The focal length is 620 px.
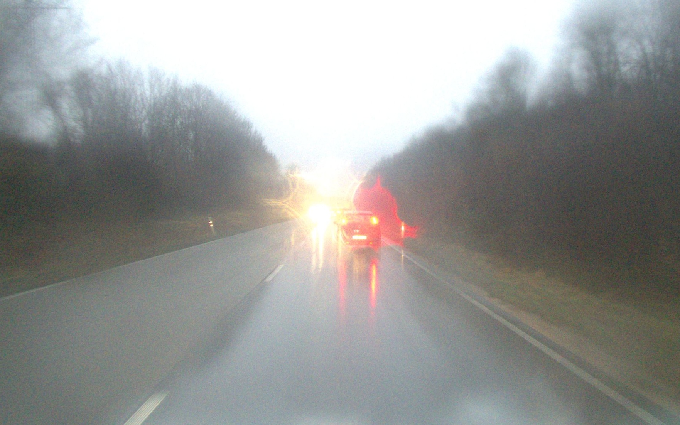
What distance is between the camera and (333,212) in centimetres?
5928

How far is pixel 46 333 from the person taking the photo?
769cm

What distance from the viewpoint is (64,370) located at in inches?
233

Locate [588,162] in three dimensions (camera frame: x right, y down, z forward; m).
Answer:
(7.93, -1.50, 19.65)

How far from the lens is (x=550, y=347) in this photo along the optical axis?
23.4 feet

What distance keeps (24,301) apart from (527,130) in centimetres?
2046

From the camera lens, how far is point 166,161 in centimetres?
3655

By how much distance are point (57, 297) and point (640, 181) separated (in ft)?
51.1

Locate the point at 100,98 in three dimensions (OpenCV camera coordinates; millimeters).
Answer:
(-13736, -6257, 36098)

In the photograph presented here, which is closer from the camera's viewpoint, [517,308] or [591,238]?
[517,308]

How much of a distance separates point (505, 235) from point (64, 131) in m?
19.6

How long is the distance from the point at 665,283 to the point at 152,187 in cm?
2724

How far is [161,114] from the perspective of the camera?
42592 mm

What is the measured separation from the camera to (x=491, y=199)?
29.2m

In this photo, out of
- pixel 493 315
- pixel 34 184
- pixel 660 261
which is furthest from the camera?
pixel 34 184

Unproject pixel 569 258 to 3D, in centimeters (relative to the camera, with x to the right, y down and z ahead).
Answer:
(774, 148, 2086)

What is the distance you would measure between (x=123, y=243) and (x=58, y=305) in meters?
16.1

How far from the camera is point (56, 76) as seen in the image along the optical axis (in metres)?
24.0

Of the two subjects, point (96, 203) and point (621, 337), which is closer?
point (621, 337)

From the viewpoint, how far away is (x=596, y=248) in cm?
1732

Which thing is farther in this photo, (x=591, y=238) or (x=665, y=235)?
(x=591, y=238)

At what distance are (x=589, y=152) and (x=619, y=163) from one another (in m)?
1.00

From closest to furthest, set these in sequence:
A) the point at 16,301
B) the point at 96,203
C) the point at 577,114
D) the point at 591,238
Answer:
the point at 16,301 → the point at 591,238 → the point at 577,114 → the point at 96,203
